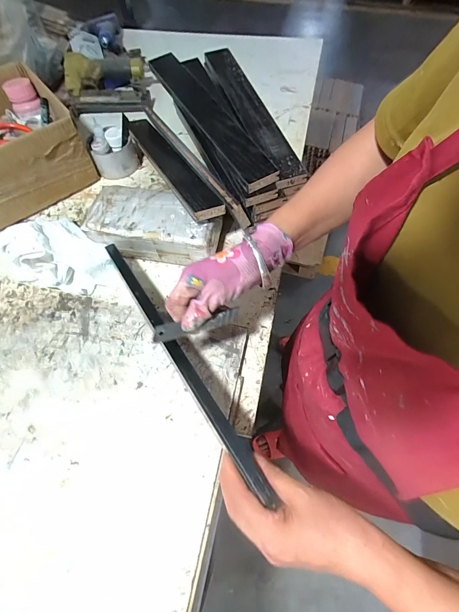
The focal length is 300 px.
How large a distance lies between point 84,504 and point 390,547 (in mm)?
308

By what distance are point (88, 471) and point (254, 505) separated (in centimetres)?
21.3

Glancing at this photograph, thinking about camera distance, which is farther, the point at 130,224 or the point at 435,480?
the point at 130,224

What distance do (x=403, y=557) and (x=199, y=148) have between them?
0.663m

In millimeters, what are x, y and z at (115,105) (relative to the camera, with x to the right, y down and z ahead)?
(-266, -467, 708)

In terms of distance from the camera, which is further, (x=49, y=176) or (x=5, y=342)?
(x=49, y=176)

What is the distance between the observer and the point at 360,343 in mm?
210

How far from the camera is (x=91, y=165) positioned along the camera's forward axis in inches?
22.85

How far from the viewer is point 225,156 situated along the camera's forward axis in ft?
1.418

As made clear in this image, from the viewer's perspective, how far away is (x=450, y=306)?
0.541 feet

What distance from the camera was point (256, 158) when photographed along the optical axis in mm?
430

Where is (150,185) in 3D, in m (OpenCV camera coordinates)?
(-0.155, -0.237, 0.598)

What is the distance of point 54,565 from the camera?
1.040ft

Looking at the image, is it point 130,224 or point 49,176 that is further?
point 49,176

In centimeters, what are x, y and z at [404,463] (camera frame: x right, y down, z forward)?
(10.4, 9.4, 18.1)

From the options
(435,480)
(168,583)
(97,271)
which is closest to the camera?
(435,480)

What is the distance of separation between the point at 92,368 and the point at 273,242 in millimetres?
291

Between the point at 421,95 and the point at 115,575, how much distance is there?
1.710 ft

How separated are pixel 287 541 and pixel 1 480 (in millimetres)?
334

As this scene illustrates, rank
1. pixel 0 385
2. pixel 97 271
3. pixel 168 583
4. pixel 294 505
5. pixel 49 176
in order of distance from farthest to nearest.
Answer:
pixel 49 176 > pixel 97 271 > pixel 0 385 > pixel 168 583 > pixel 294 505

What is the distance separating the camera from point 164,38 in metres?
0.879

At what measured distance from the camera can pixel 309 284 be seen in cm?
141.8

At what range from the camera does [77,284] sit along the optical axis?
48.1 cm
